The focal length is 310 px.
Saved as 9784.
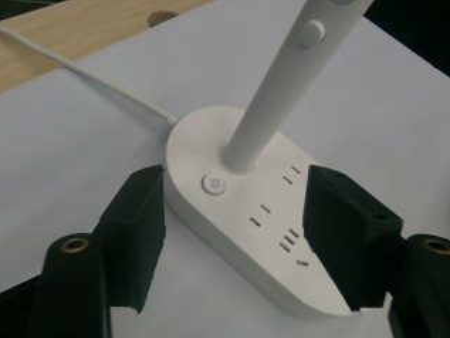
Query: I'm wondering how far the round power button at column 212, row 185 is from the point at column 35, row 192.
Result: 11.6 centimeters
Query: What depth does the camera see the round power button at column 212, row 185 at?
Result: 20.1 centimeters
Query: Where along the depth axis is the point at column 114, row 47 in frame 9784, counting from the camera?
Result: 27.9 centimeters
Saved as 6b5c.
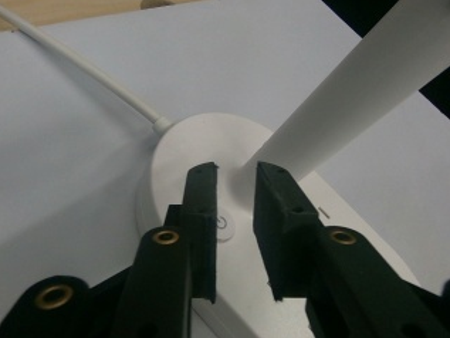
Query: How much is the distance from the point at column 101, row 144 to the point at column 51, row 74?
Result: 5.4 centimeters
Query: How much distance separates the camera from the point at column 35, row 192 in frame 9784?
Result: 19.6 centimeters
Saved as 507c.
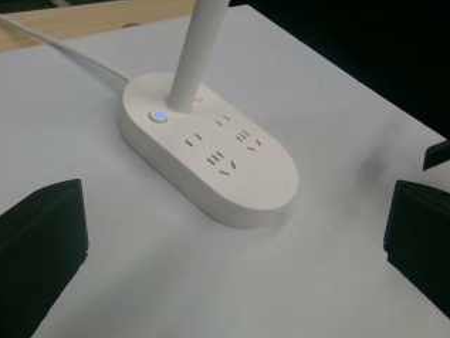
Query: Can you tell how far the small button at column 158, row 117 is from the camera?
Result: 25.7 centimeters
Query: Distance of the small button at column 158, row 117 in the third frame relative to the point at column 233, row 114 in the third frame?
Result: 7.8 centimeters
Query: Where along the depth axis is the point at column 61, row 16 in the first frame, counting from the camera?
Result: 30.9 centimeters
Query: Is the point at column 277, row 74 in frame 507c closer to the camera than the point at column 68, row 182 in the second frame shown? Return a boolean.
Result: false
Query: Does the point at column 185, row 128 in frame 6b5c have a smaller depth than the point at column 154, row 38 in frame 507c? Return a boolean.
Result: true
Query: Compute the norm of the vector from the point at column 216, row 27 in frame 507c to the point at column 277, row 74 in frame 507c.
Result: 24.0 centimeters
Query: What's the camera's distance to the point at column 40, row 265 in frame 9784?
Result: 17.6 centimeters
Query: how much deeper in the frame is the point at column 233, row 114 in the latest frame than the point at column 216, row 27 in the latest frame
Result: 8.0 centimeters
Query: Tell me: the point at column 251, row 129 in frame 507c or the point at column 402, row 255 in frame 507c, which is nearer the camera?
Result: the point at column 402, row 255 in frame 507c
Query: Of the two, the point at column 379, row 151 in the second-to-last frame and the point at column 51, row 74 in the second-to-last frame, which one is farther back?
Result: the point at column 379, row 151 in the second-to-last frame
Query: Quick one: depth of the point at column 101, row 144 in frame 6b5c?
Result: 16.4 centimeters
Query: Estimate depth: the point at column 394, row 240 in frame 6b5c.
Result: 23.3 centimeters
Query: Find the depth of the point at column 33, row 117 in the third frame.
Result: 25.1 centimeters
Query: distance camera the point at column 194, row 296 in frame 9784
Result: 19.5 centimeters
